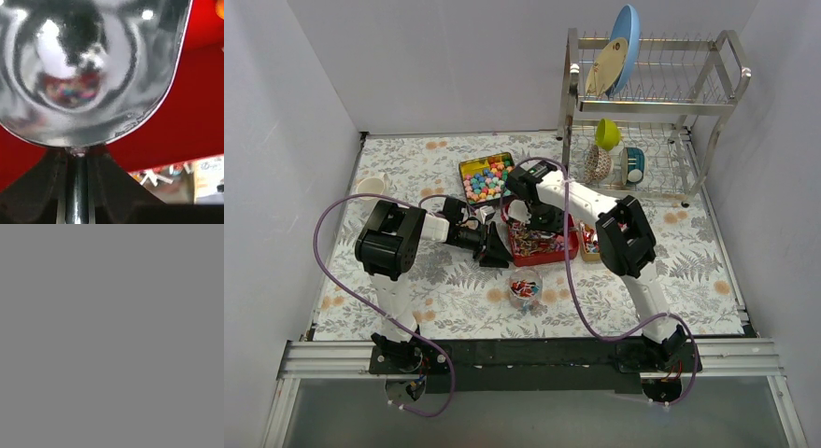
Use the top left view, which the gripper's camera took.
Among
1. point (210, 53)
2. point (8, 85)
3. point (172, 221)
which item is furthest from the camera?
point (210, 53)

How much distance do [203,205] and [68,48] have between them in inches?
3.17

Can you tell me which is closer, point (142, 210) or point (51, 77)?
point (142, 210)

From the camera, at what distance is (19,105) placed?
109 mm

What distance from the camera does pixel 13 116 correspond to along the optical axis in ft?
0.361

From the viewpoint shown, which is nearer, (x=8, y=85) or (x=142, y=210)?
(x=142, y=210)

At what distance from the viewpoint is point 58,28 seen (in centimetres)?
10.5

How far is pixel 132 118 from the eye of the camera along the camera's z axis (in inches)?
4.62

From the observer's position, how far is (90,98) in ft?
0.371

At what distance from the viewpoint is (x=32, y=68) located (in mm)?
107

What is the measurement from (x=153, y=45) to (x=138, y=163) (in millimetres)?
84

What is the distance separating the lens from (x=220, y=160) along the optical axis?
37.8 centimetres

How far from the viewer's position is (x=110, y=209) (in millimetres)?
75

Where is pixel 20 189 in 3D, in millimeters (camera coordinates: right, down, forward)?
(-23, 19, 87)

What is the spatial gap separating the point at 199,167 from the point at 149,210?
37.4 centimetres

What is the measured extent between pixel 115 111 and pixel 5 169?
0.108 m

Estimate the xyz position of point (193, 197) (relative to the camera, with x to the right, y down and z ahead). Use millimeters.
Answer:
(79, 83, 354)

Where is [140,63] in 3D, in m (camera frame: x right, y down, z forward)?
(0.009, -0.015, 0.112)

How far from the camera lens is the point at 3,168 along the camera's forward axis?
19.7 cm

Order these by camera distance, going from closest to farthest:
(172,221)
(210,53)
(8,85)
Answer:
(172,221) → (8,85) → (210,53)

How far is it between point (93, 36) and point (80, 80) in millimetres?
14

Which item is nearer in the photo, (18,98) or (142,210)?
(142,210)
